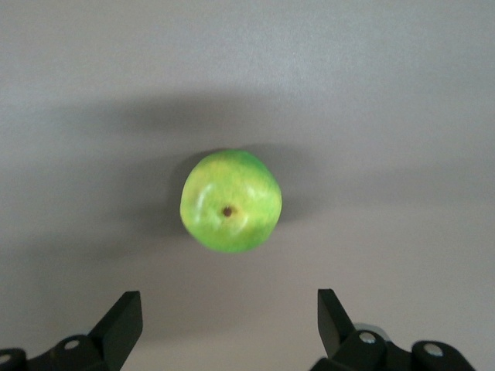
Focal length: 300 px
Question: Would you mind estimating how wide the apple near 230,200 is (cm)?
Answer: 7.9 cm

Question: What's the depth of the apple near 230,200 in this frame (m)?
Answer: 0.223 m

